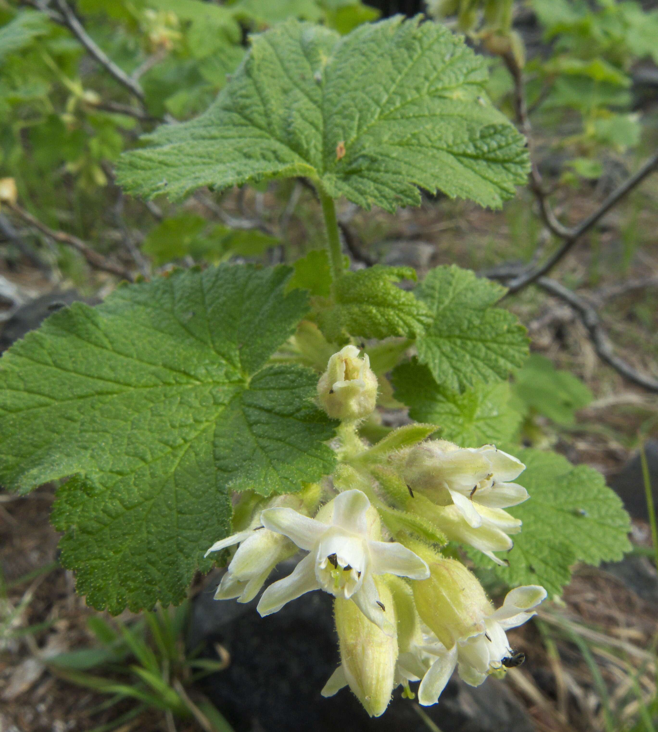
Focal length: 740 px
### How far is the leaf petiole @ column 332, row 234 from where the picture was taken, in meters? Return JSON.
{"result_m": 0.099}

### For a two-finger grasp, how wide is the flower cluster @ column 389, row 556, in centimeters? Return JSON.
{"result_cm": 3.6}

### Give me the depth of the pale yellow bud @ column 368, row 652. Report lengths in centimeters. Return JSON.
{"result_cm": 7.6}

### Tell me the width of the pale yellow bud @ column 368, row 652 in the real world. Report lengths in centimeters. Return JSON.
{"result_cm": 0.6}

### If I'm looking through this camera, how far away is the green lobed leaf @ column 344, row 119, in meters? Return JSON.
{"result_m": 0.097}

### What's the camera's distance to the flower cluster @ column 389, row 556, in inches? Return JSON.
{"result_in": 2.9}

